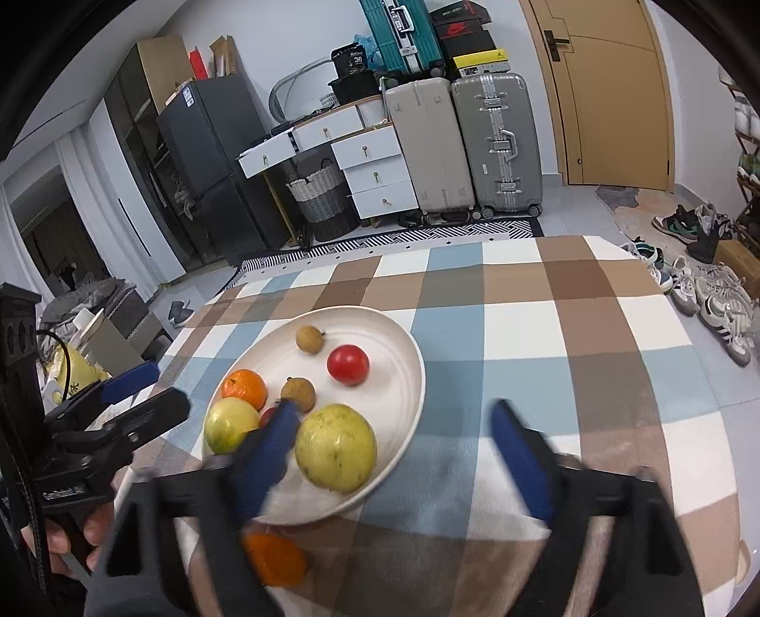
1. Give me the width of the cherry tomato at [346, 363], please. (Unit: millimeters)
The cherry tomato at [346, 363]: about 37 mm.
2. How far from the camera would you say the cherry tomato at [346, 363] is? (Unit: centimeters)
The camera is 24.7 cm from the cherry tomato at [346, 363].
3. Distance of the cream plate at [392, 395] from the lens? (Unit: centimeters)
Approximately 24.3 cm.
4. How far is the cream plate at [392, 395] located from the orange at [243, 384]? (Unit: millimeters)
Close to 145 mm.
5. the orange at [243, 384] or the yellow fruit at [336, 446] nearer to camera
I'd say the yellow fruit.
